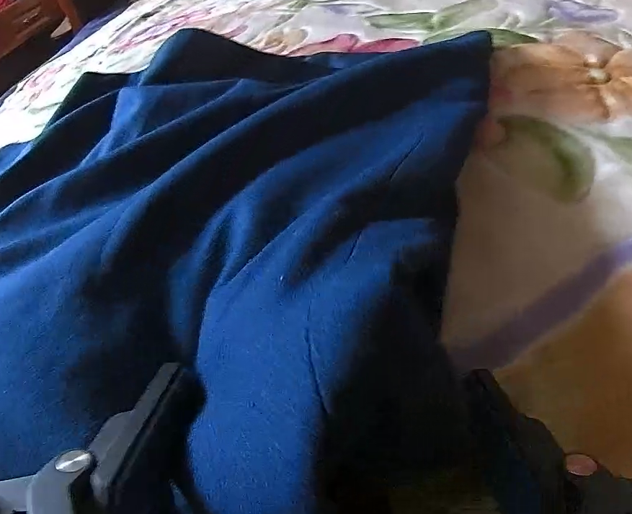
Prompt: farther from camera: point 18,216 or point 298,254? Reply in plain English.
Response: Of point 18,216 and point 298,254, the camera is farther from point 18,216.

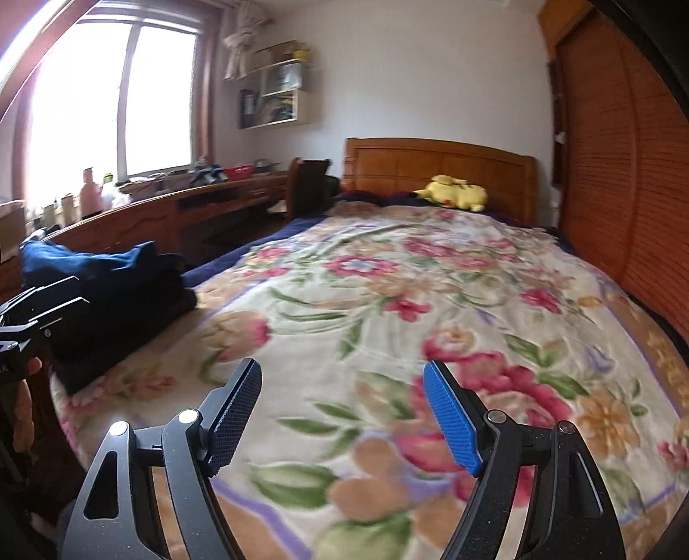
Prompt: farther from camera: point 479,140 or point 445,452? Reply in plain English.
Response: Of point 479,140 and point 445,452, the camera is farther from point 479,140.

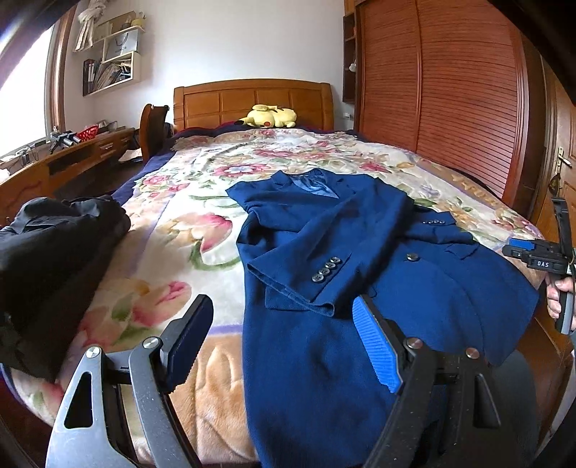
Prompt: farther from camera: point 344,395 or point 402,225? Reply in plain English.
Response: Of point 344,395 and point 402,225, the camera is farther from point 402,225.

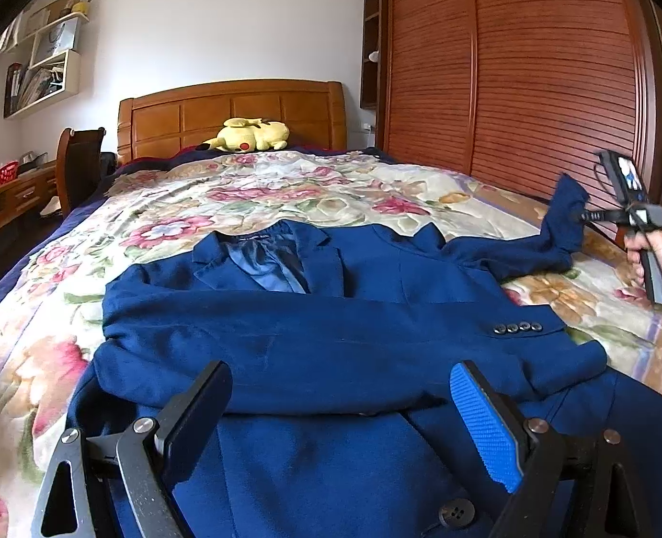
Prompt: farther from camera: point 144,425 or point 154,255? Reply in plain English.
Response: Of point 144,425 and point 154,255, the camera is farther from point 154,255.

